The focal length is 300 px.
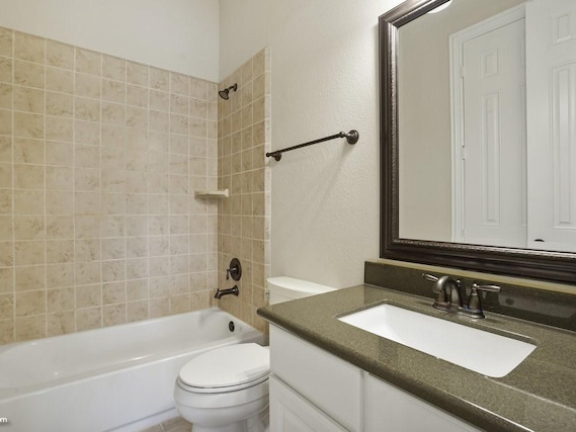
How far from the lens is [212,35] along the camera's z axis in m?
2.44

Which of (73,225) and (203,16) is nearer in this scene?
(73,225)

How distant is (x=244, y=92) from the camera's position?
7.00 feet

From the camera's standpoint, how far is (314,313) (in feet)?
2.97

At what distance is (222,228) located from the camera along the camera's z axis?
2437 millimetres

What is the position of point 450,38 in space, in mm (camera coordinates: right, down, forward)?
(565, -616, 1071)

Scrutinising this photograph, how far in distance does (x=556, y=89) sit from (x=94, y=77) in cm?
237

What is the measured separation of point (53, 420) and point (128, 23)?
2.38 meters

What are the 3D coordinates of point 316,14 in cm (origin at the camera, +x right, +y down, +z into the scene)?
(14, -103, 156)

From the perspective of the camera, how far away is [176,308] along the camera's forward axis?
2.31 m

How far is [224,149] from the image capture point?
7.88 feet

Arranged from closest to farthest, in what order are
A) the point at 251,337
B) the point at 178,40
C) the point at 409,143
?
the point at 409,143 < the point at 251,337 < the point at 178,40

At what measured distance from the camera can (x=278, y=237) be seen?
6.10 ft

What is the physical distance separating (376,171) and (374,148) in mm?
99

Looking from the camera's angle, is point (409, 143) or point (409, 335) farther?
point (409, 143)

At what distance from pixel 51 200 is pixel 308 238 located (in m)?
1.62

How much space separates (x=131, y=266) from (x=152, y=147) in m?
0.88

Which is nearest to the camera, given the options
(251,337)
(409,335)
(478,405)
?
(478,405)

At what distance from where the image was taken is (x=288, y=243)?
1784 millimetres

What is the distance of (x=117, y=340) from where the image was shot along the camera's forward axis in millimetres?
2035

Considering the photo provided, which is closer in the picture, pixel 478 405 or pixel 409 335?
pixel 478 405

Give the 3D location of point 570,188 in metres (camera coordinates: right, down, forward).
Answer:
(0.73, -0.07, 0.81)

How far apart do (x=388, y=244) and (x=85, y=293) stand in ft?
6.32
